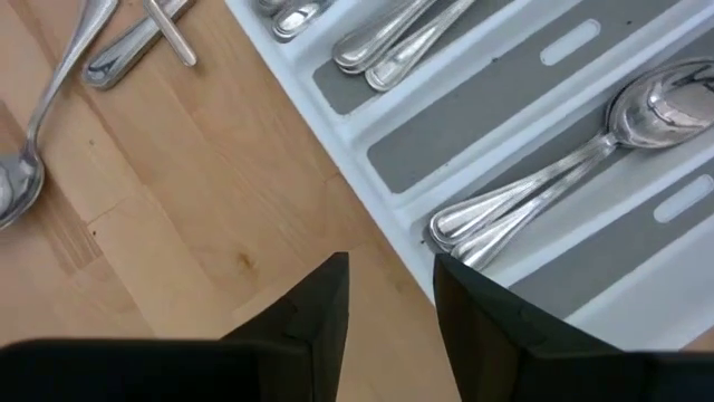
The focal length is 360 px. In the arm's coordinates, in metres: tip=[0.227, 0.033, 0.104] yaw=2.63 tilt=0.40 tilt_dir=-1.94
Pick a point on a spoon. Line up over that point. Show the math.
Spoon: at (20, 165)
Spot straight below the gripper: (386, 240)
Offset right in the picture: about -0.222 m
Offset up in the picture: about 0.045 m
Picture right, in the arm's axes = (cos(yaw), sin(yaw)) = (cos(2.63), sin(2.63)) = (-0.872, 0.490)
Picture up, in the arm's axes = (-sin(yaw), cos(yaw)) = (-0.490, -0.872)
Move = offset right * picture right + offset up * picture up = -0.222 * (-0.872, 0.490) + 0.045 * (-0.490, -0.872) = (0.172, -0.148) m
New position = tip + move = (0.227, 0.033) + (0.172, -0.148) = (0.399, -0.115) m
Length of the move = sqrt(0.172^2 + (-0.148)^2) = 0.227 m
Lined up before the move (within 0.02 m)? 0.227 >= 0.02, so no
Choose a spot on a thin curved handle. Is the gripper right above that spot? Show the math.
Thin curved handle: at (385, 74)
Spot straight below the gripper: (386, 240)
Offset right in the picture: about 0.000 m
Offset up in the picture: about 0.101 m
Picture right, in the arm's axes = (cos(yaw), sin(yaw)) = (cos(2.63), sin(2.63)) = (-0.872, 0.490)
Picture up, in the arm's axes = (-sin(yaw), cos(yaw)) = (-0.490, -0.872)
Move = offset right * picture right + offset up * picture up = 0.000 * (-0.872, 0.490) + 0.101 * (-0.490, -0.872) = (-0.049, -0.088) m
New position = tip + move = (0.227, 0.033) + (-0.049, -0.088) = (0.178, -0.055) m
Length of the move = sqrt((-0.049)^2 + (-0.088)^2) = 0.101 m
Lined up (within 0.02 m)? 0.101 >= 0.02, so no
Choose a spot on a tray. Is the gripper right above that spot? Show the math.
Tray: at (494, 107)
Spot straight below the gripper: (386, 240)
Offset right in the picture: about 0.066 m
Offset up in the picture: about 0.081 m
Picture right, in the arm's axes = (cos(yaw), sin(yaw)) = (cos(2.63), sin(2.63)) = (-0.872, 0.490)
Picture up, in the arm's axes = (-sin(yaw), cos(yaw)) = (-0.490, -0.872)
Move = offset right * picture right + offset up * picture up = 0.066 * (-0.872, 0.490) + 0.081 * (-0.490, -0.872) = (-0.097, -0.038) m
New position = tip + move = (0.227, 0.033) + (-0.097, -0.038) = (0.130, -0.005) m
Length of the move = sqrt((-0.097)^2 + (-0.038)^2) = 0.104 m
Lined up (within 0.02 m)? 0.104 >= 0.02, so no
